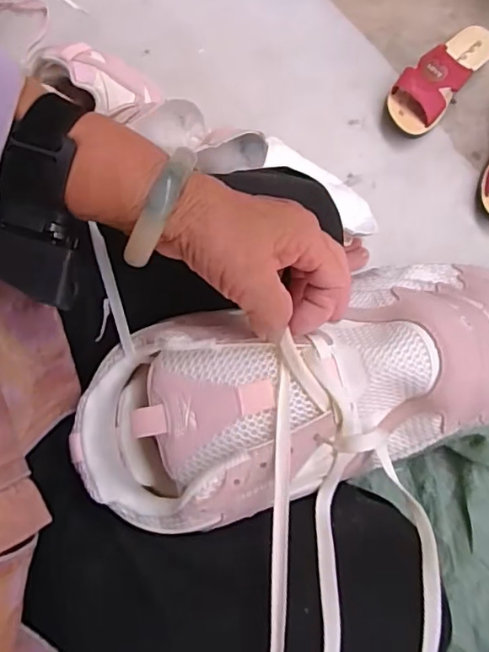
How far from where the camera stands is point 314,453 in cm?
33.6

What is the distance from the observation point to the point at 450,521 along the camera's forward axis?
0.746 meters

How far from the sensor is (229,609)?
322 mm

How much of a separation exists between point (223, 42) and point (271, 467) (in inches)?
28.27

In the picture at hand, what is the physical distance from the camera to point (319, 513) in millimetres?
350

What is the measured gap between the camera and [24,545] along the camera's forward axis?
248 mm

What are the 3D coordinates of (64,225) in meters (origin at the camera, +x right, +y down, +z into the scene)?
(-0.092, -0.053, 0.273)

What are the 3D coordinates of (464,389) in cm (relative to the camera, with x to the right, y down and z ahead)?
(12.6, 3.2, 33.3)

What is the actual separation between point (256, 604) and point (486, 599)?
53.5 cm

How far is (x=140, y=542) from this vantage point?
35.1 cm

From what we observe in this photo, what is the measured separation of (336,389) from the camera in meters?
0.324

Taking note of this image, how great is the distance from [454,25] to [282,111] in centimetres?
32.3

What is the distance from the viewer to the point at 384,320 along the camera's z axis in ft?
1.143

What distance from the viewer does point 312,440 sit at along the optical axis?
1.057ft

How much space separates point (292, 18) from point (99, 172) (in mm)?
687

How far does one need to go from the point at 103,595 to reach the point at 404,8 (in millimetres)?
903

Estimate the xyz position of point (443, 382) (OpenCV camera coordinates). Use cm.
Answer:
(11.2, 2.7, 32.6)
